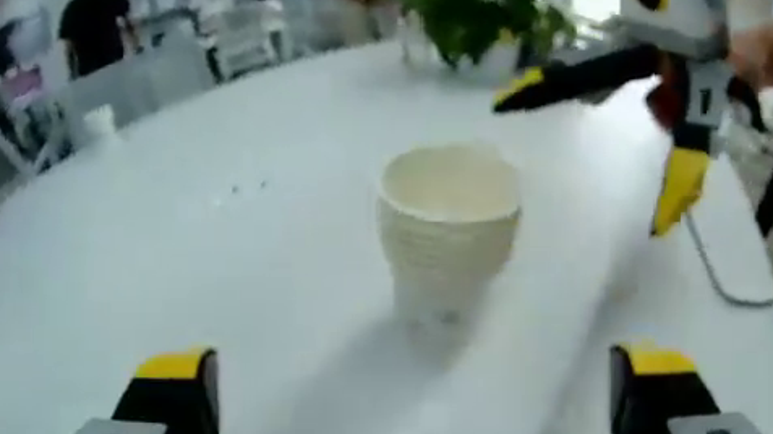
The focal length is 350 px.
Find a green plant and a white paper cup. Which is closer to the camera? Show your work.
Green plant: at (464, 10), depth ≈ 63.9 cm
White paper cup: at (436, 264), depth ≈ 16.6 cm
Compare the depths: 16.6 < 63.9
Answer: white paper cup
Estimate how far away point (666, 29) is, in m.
0.159
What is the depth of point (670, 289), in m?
0.261
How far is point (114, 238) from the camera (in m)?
0.336
